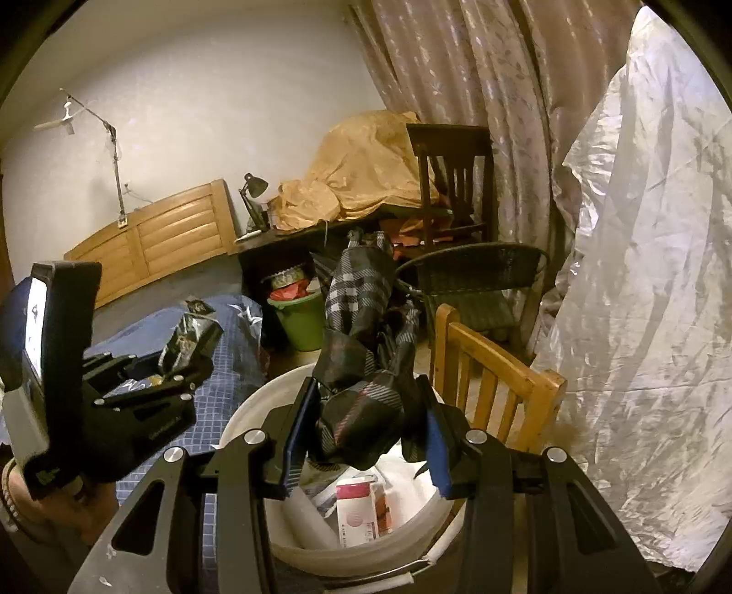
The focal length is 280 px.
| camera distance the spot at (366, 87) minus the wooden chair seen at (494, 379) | 135 cm |
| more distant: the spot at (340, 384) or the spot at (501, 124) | The spot at (501, 124) |
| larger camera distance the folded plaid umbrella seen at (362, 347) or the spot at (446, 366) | The spot at (446, 366) |
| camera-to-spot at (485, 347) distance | 37 cm |
